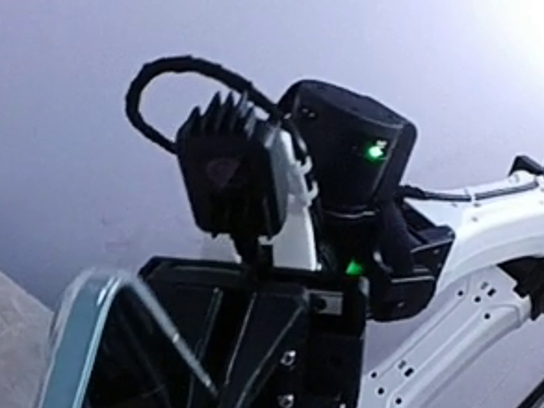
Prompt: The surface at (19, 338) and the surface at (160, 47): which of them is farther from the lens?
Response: Probably the surface at (160, 47).

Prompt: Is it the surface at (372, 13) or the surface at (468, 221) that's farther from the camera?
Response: That's the surface at (372, 13).

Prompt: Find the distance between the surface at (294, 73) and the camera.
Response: 0.750 meters, roughly.

